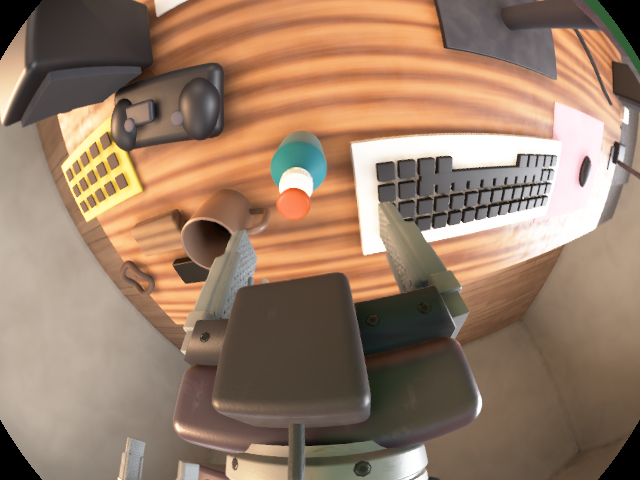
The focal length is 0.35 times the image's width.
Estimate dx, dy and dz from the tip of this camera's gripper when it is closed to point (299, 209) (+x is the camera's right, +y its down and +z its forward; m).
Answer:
(-0.010, -0.016, -0.006)

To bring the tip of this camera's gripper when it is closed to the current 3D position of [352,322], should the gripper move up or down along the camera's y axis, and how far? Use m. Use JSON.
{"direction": "down", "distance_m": 0.023}

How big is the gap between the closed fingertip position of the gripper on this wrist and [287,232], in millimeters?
228

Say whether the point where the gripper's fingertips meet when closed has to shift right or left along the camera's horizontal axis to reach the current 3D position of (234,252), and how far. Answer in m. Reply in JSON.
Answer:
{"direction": "left", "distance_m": 0.049}

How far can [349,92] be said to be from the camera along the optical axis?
0.830ft

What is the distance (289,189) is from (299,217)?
2.2 cm

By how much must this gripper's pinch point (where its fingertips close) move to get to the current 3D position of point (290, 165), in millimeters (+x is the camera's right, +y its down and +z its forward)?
(-23, -63, 37)

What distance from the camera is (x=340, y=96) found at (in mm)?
256

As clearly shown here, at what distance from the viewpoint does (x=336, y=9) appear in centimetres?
17.8

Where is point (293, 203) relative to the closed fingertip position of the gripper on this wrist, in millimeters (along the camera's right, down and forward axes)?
(-14, -19, -9)

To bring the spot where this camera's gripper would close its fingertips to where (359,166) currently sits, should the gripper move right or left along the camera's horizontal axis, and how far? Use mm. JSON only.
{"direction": "right", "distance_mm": 61}

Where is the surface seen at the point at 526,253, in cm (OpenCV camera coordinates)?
(62.1, 4.1, 45.9)

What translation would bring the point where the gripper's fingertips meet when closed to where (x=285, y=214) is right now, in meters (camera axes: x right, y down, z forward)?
(-0.020, -0.012, -0.004)

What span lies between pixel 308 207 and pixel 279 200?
21mm

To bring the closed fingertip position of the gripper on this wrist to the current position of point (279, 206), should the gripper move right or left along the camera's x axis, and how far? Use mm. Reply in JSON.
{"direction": "left", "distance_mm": 23}

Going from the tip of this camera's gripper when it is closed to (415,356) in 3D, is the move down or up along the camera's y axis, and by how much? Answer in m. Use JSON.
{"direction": "down", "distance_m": 0.038}

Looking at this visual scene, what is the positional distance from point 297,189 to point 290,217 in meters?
0.021

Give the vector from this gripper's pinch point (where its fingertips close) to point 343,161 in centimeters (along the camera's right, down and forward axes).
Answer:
(3.9, -11.1, 15.4)

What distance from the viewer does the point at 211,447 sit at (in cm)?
3.9

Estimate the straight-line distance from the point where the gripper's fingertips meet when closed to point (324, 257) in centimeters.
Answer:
26.2
